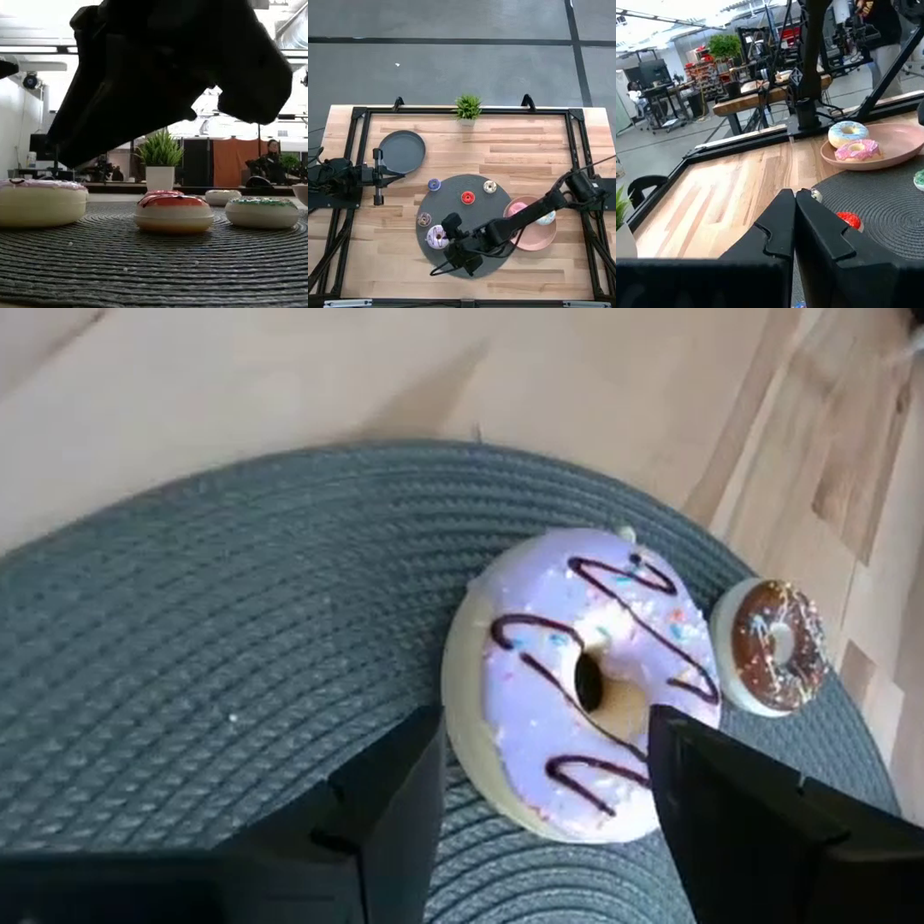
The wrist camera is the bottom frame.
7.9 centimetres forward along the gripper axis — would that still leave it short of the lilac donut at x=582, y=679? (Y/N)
N.
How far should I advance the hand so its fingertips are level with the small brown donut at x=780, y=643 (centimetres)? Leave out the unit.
8.6
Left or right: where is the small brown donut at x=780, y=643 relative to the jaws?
right
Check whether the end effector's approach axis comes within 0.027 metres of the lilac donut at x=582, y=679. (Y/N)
Y.
